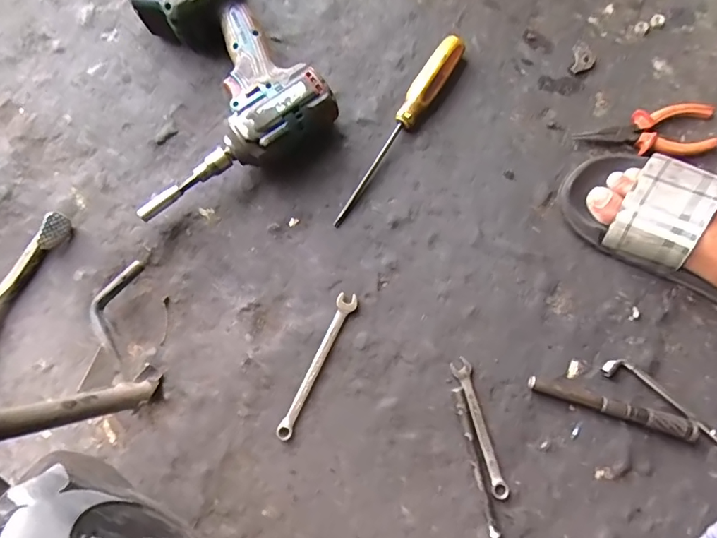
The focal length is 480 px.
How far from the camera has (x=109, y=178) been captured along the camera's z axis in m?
0.53

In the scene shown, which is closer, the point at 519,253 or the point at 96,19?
the point at 519,253

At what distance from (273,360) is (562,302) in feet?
1.02

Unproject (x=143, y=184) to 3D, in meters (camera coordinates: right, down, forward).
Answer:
(-0.236, -0.093, 0.532)

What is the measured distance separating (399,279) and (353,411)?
144mm

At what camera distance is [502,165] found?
0.54m

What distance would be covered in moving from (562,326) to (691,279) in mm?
146

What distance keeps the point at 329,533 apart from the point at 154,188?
0.40 m

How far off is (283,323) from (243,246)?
95mm

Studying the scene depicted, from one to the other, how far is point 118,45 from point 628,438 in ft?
2.31

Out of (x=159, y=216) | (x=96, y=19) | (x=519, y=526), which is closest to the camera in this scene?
(x=519, y=526)

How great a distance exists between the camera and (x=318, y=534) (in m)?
0.47

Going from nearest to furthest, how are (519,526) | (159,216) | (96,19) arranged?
(519,526) < (159,216) < (96,19)

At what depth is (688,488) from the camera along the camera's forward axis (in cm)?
48.7

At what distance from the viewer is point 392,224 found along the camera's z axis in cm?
52.2

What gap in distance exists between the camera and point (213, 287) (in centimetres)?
51.9

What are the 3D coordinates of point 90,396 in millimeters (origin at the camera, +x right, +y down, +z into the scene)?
(-232, 110, 418)

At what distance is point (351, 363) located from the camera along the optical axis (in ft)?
1.64

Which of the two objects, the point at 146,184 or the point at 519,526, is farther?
the point at 146,184

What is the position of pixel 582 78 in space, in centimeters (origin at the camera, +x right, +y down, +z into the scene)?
(25.9, -22.1, 55.9)

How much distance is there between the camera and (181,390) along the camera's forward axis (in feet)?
1.62

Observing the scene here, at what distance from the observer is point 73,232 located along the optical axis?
0.52 m

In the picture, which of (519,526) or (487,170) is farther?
(487,170)
